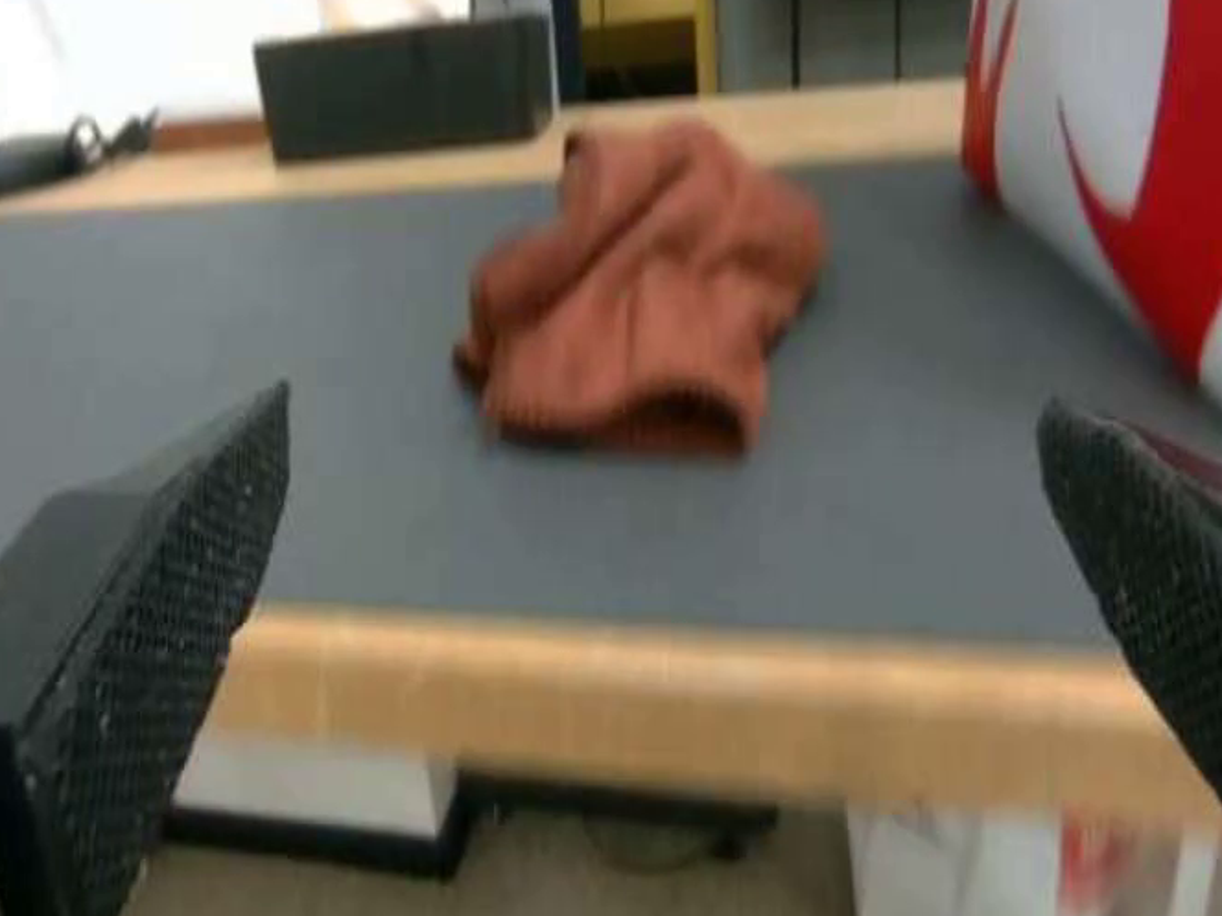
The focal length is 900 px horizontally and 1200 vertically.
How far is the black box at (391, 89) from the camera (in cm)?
74.4
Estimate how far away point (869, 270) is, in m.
0.38
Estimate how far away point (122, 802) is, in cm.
8.0
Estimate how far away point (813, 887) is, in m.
1.08
